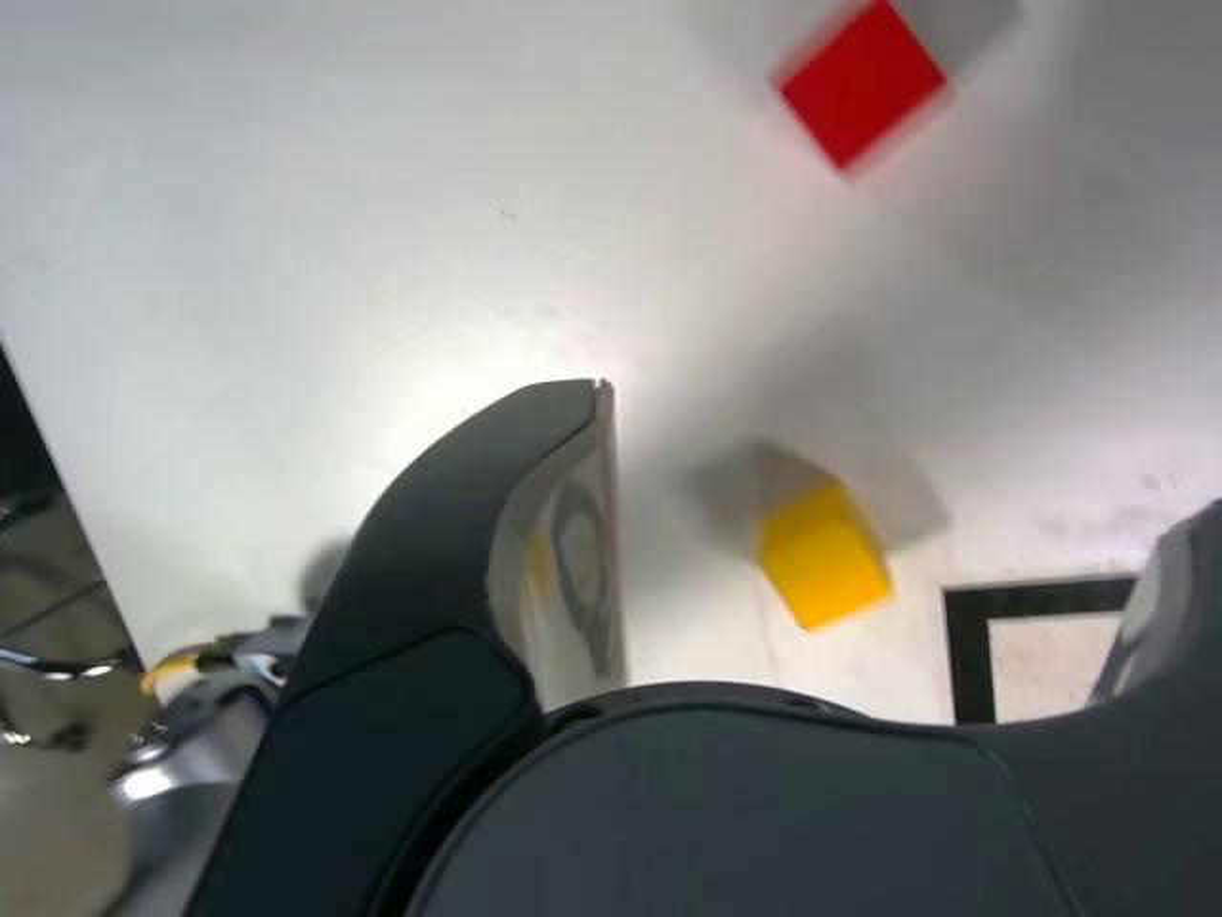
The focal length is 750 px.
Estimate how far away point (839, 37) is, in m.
0.237
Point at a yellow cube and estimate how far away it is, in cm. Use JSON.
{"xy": [821, 558], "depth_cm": 29.2}
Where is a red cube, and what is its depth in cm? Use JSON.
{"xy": [867, 75], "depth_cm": 23.8}
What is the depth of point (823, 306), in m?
0.298
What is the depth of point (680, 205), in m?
0.298
